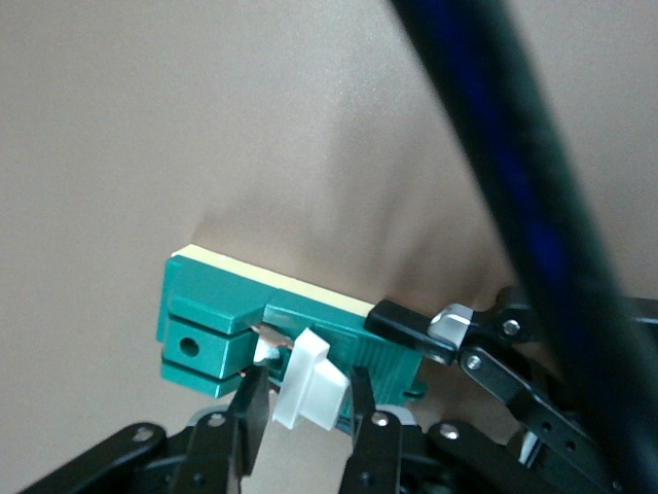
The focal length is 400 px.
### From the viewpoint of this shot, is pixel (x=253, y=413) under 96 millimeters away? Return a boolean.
False

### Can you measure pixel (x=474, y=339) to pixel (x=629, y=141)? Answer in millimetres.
94

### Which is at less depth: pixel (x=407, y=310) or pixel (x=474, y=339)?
pixel (x=474, y=339)

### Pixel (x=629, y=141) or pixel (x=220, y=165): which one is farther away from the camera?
pixel (x=220, y=165)

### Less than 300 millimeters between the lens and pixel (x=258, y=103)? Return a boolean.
True

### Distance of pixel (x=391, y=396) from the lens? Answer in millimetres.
164

